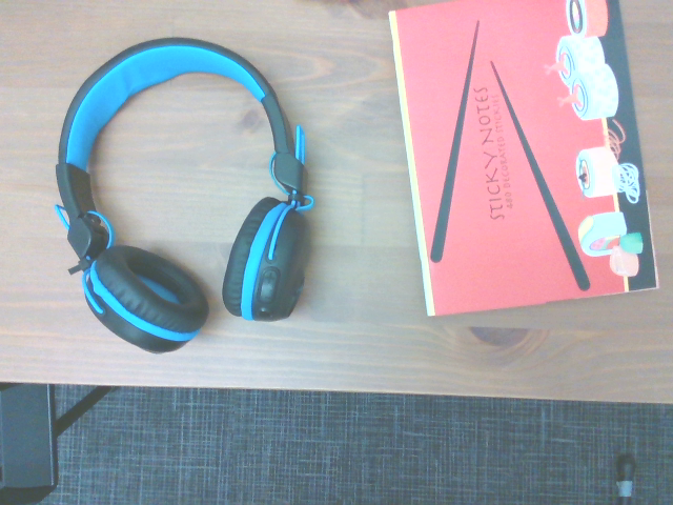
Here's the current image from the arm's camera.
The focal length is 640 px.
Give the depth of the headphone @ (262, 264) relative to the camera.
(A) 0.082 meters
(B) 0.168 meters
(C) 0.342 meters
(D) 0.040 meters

(C)

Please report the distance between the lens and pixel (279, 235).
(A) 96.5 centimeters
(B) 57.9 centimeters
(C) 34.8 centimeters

(C)

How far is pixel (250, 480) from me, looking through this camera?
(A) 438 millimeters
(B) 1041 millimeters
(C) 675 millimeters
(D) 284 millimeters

(B)

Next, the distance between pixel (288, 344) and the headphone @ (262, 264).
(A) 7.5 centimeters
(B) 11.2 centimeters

(A)

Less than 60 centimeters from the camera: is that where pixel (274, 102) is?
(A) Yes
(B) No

(A)

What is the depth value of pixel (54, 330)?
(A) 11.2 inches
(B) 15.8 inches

(B)

